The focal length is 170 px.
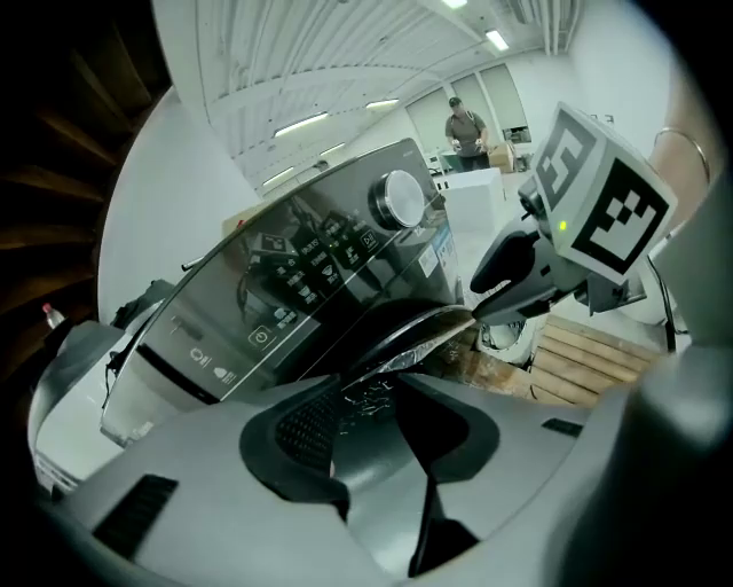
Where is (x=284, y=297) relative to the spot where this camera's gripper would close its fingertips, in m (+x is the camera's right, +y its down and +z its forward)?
(-0.079, -0.047, 0.032)

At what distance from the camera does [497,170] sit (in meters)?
1.56

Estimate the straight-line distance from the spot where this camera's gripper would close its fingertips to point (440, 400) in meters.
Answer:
0.05

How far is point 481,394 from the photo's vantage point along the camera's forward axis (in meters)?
0.06

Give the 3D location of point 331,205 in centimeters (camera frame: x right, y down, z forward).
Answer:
(-3.3, -7.9, 15.1)

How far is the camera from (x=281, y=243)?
5.24 inches

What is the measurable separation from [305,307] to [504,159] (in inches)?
189.05

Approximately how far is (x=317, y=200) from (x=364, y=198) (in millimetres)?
52

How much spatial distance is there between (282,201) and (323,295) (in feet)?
0.30

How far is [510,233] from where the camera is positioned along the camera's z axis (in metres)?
0.15

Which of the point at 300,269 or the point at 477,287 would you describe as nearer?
the point at 300,269

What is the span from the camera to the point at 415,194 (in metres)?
0.19

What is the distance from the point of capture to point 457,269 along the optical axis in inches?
12.44

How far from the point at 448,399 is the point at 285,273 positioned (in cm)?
14.2

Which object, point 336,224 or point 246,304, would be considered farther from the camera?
point 336,224

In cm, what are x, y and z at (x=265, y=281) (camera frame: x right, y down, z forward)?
(-8.4, -0.7, 13.1)

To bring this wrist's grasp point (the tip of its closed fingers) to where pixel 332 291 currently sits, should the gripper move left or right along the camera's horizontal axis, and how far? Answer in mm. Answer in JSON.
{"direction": "left", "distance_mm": 41}

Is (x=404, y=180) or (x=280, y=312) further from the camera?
(x=404, y=180)

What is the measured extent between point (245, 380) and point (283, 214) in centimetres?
15.4

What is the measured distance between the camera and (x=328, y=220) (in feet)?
0.50

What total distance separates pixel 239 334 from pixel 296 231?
0.330 ft

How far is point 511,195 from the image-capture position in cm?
209.1

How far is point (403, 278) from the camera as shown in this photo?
0.727 ft

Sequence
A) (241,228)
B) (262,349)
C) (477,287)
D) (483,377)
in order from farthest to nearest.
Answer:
1. (483,377)
2. (477,287)
3. (262,349)
4. (241,228)

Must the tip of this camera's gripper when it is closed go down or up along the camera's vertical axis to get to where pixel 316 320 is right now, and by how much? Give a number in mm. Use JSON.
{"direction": "up", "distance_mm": 24}

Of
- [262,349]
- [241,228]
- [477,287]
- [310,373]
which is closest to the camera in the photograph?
[241,228]

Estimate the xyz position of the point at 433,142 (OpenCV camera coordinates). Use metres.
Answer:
(1.743, -3.877, 3.562)
